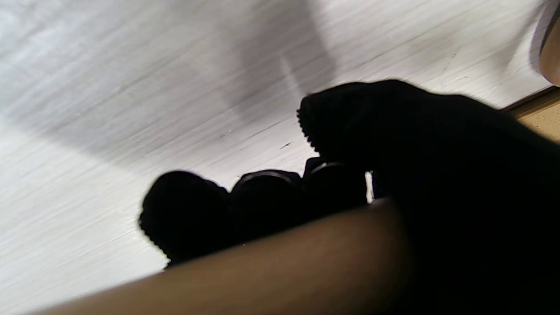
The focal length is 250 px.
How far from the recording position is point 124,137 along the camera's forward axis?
0.110 meters

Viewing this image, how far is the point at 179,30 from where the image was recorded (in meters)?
0.081

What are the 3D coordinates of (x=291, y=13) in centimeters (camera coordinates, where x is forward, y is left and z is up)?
(8.7, -0.4, 5.1)

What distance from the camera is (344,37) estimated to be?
100 millimetres

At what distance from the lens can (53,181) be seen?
121mm

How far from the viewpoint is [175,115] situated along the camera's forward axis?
0.355ft

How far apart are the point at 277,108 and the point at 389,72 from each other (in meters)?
0.057

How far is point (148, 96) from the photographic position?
97 millimetres

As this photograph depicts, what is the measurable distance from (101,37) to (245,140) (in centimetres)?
7.5

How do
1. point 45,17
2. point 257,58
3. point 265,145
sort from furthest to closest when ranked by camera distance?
1. point 265,145
2. point 257,58
3. point 45,17

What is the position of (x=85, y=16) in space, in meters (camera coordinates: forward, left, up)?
(0.070, 0.056, 0.040)

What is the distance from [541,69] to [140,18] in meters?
0.196

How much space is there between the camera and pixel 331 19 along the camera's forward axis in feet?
0.303

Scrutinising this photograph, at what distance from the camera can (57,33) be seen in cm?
7.2

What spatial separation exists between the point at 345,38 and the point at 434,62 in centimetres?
5.4

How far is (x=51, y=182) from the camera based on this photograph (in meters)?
0.121

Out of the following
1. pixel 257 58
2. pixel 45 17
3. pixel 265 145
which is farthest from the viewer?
pixel 265 145

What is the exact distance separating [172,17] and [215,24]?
0.014m

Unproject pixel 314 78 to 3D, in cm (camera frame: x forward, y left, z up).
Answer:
(11.3, -1.6, 3.7)

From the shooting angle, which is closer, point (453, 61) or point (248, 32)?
point (248, 32)

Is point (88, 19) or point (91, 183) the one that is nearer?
point (88, 19)

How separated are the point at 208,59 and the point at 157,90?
0.024 m
